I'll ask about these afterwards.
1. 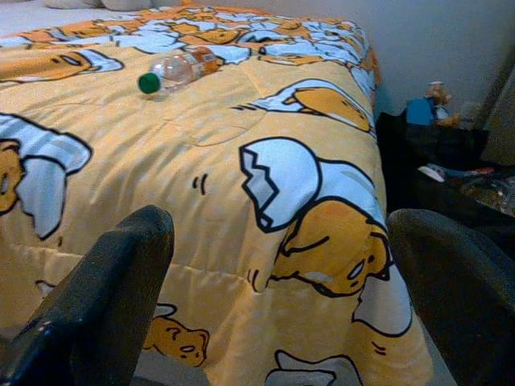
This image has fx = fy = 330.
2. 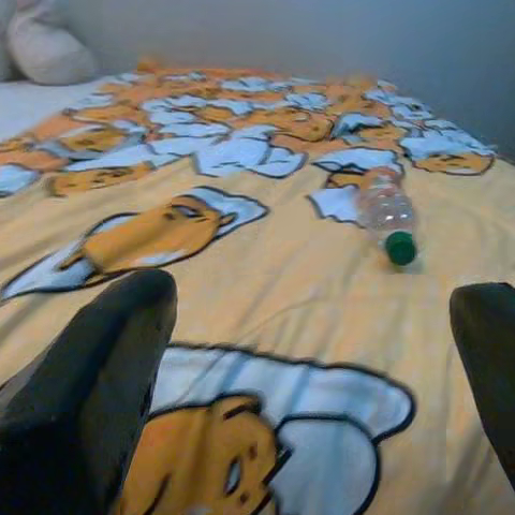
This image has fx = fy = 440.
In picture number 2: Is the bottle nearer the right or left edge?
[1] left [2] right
2
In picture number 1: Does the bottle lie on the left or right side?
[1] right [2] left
2
